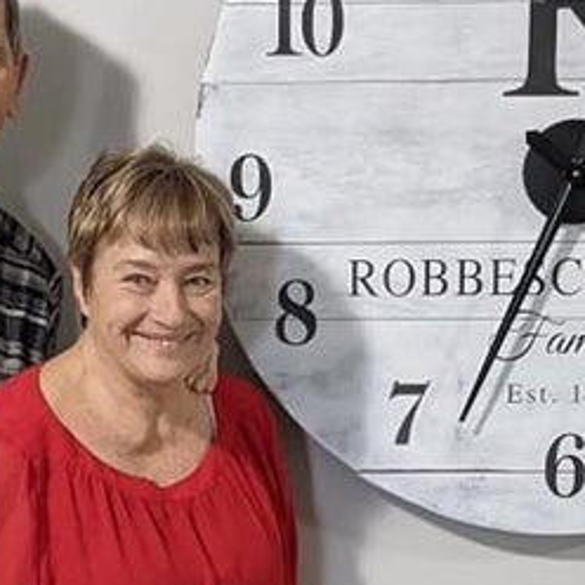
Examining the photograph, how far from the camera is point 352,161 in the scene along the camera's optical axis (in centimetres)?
132

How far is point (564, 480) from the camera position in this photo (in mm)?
1340

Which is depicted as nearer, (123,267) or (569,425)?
(123,267)

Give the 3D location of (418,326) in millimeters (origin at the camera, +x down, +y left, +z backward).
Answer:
(31, -113, -1335)

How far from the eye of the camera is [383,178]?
1325 millimetres

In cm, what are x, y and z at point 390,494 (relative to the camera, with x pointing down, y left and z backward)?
(18, -9, -135)

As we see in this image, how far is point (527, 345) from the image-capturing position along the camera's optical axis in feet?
4.38

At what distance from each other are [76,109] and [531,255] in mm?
431

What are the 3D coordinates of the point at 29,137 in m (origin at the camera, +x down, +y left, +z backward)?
(-0.14, 0.24, -1.38)

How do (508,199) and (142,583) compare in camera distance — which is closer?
(142,583)

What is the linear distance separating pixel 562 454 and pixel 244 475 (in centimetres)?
31

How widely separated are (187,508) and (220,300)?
0.17m

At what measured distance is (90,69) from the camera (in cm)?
137

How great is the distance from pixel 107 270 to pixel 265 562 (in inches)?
10.4

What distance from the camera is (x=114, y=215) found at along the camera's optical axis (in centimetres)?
114

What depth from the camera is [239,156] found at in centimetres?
132

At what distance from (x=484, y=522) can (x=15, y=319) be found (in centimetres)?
46

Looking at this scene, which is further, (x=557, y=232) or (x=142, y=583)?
(x=557, y=232)

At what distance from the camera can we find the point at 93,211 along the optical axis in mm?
1151

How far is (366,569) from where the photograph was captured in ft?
4.59

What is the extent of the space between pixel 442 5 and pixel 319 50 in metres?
0.11
